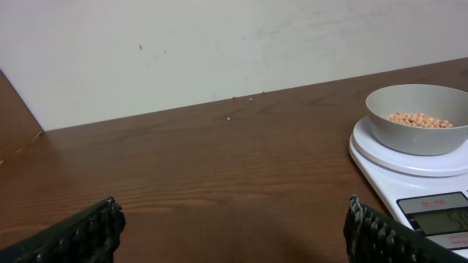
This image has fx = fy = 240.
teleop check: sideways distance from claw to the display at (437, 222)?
The left/right displacement of the display at (437, 222) relative to the tool tip is 19.4 cm to the right.
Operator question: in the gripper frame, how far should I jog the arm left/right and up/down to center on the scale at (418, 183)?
The in-plane displacement from the gripper axis to the scale at (418, 183) amounts to 20.4 cm to the right and 9.4 cm down.
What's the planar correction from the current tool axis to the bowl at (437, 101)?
To line the gripper up with the bowl at (437, 101) in its own frame, it should move 27.0 cm to the right and 2.9 cm down.
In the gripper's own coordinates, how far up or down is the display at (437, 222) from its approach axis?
In the end effector frame, the vertical misalignment between the approach axis and the display at (437, 222) is 10.5 cm down.
